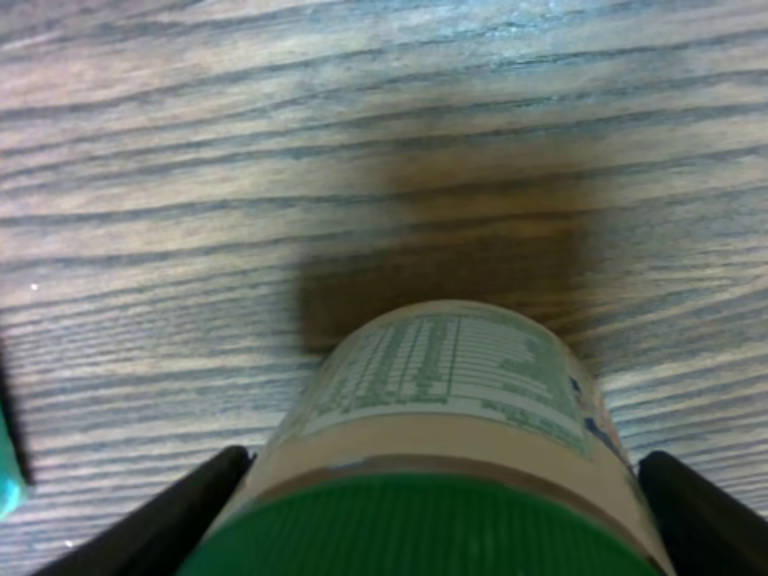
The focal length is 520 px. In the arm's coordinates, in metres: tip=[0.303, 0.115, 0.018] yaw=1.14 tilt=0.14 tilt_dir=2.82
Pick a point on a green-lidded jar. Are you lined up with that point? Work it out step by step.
Green-lidded jar: pixel (442, 466)
Going straight down, the gripper lands at: (462, 403)
Error right in the picture ≈ -0.001 m
Error up in the picture ≈ 0.022 m, after correcting for the viewing angle (in raw pixels, the point is below the landing spot)
Picture right, in the arm's axes = (cos(yaw), sin(yaw)) = (cos(1.14), sin(1.14)) = (0.418, 0.909)
Picture up, in the arm's axes = (-sin(yaw), cos(yaw)) = (-0.909, 0.418)
Move = error right × picture right + error up × picture up = -0.001 × (0.418, 0.909) + 0.022 × (-0.909, 0.418) = (-0.020, 0.008) m
New position = tip + move = (0.303, 0.115) + (-0.020, 0.008) = (0.283, 0.123) m
Distance to move = √((-0.020)² + 0.008²) = 0.022 m
Lined up (within 0.02 m)? 0.022 ≥ 0.02, so no
